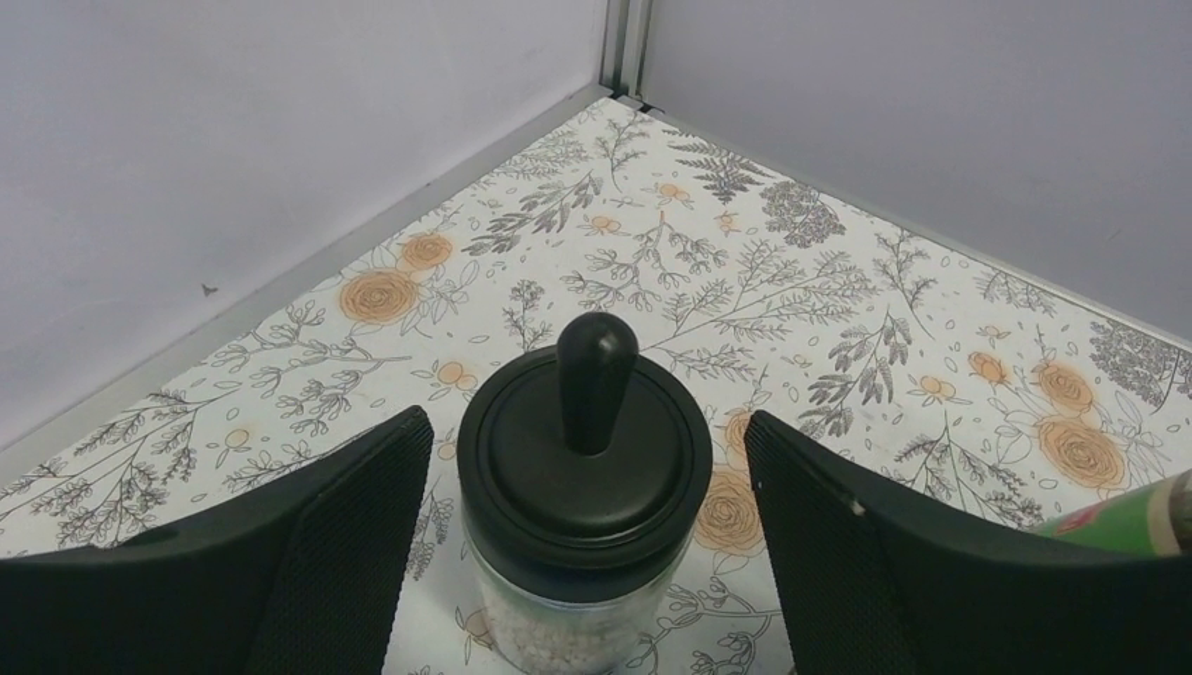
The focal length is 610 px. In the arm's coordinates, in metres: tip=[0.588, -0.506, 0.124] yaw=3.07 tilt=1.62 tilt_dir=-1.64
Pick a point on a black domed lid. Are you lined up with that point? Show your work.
Black domed lid: at (585, 443)
Spot straight below the gripper: (590, 420)
Gap right in the image ≈ -0.001 m
Gap up in the image ≈ -0.013 m
Image right, in the arm's axes = (cos(yaw), sin(yaw)) = (cos(3.07), sin(3.07)) = (-0.997, 0.072)
Image up, in the arm's axes = (-sin(yaw), cos(yaw)) = (-0.072, -0.997)
Move = gap right · image right + gap up · image up = -0.001 · (-0.997, 0.072) + (-0.013) · (-0.072, -0.997) = (0.002, 0.013) m
Goal = tip + move = (0.588, -0.506) + (0.002, 0.013) = (0.590, -0.493) m
Distance to move = √(0.002² + 0.013²) = 0.013 m
Lined up (within 0.02 m)? 0.013 < 0.02, so yes
